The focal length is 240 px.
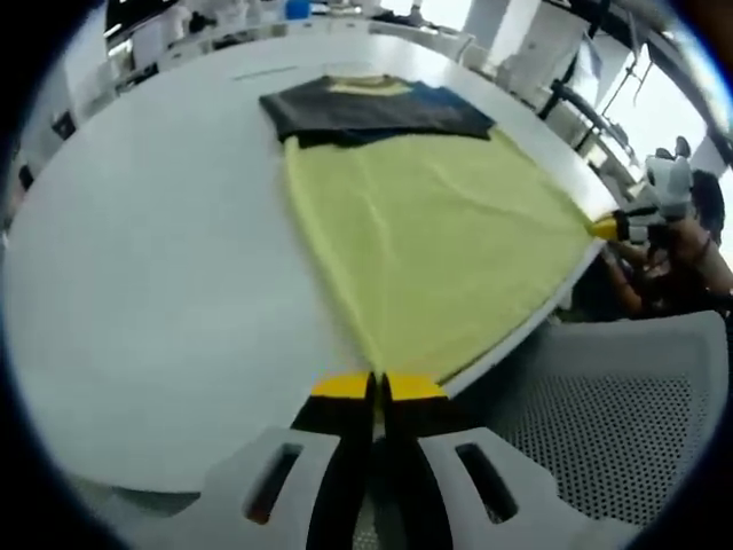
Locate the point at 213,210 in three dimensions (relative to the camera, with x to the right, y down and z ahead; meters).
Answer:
(-0.131, -0.049, 0.161)

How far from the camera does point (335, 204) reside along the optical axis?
0.180 m

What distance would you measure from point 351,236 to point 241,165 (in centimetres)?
13.2

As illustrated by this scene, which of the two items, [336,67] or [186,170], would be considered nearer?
[186,170]

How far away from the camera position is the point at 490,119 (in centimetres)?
32.3

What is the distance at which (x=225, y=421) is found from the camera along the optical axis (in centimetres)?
10.0

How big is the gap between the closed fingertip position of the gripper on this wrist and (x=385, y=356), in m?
0.012

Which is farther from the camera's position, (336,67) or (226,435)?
(336,67)

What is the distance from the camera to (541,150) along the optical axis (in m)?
0.332

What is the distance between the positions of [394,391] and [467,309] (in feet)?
0.294

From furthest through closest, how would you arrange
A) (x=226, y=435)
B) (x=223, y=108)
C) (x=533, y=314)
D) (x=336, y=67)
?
(x=336, y=67) > (x=223, y=108) > (x=533, y=314) > (x=226, y=435)

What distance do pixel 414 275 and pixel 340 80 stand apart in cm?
34.8

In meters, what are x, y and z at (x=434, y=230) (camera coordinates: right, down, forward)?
(0.046, -0.031, 0.185)

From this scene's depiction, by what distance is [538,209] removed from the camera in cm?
23.4

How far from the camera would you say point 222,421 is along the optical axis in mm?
99

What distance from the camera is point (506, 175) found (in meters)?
0.248

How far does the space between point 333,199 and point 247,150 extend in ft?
0.382

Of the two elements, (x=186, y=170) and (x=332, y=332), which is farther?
(x=186, y=170)

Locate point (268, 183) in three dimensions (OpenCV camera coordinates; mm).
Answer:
(-89, -73, 181)

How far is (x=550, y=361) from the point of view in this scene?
146 millimetres

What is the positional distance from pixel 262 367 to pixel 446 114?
1.211ft

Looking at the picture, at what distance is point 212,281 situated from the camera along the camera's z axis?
0.136 metres

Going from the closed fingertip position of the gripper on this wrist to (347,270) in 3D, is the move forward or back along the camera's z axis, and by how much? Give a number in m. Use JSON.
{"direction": "forward", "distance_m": 0.033}

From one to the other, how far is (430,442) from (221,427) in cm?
11.8

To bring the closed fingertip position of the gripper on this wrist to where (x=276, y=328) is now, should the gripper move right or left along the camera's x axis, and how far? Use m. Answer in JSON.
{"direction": "left", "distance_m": 0.055}

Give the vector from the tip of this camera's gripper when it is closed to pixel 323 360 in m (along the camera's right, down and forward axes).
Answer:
(-0.027, 0.000, 0.004)

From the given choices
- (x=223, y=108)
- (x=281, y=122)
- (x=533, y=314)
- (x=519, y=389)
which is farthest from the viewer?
(x=223, y=108)
